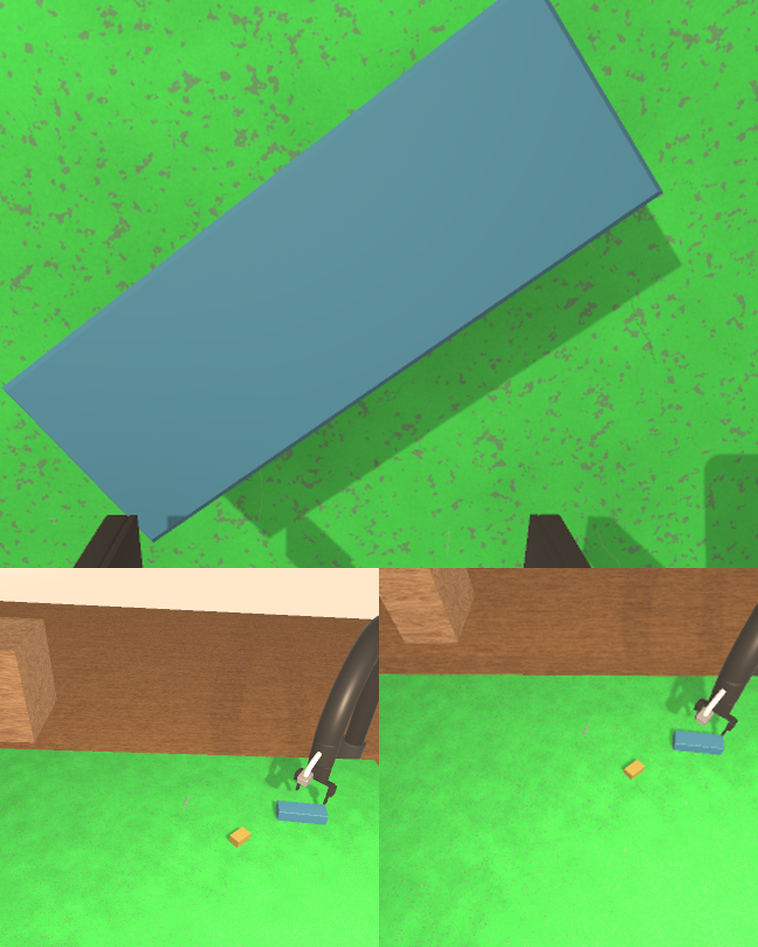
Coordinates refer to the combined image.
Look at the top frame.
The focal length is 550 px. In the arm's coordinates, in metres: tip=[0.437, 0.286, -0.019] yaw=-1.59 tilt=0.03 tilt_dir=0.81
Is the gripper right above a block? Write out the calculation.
Block: at (343, 267)
Spot straight below the gripper: (341, 438)
Gap right in the image: about 0.001 m
Gap up in the image: about 0.057 m
Image right, in the arm's axes = (cos(yaw), sin(yaw)) = (cos(-1.59), sin(-1.59)) = (-0.019, -1.000)
Image up, in the arm's axes = (-sin(yaw), cos(yaw)) = (1.000, -0.019)
Move = gap right * image right + gap up * image up = 0.001 * (-0.019, -1.000) + 0.057 * (1.000, -0.019) = (0.057, -0.002) m
Target = tip + move = (0.437, 0.286) + (0.057, -0.002) = (0.494, 0.284) m
Length of the move = sqrt(0.057^2 + (-0.002)^2) = 0.057 m
Lined up (within 0.02 m)? 0.057 >= 0.02, so no
